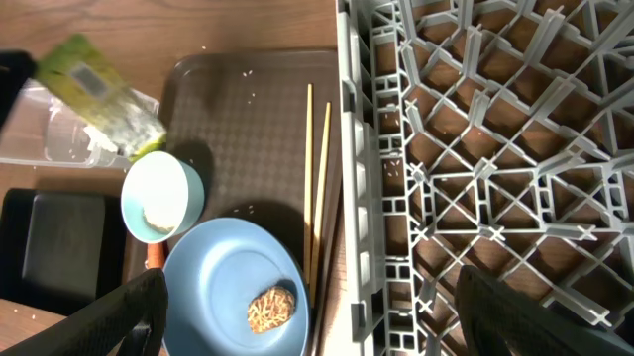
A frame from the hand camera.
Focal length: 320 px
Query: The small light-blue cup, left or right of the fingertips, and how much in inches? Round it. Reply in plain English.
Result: 8 in left to line up with the small light-blue cup.
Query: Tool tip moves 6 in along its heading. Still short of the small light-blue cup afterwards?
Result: yes
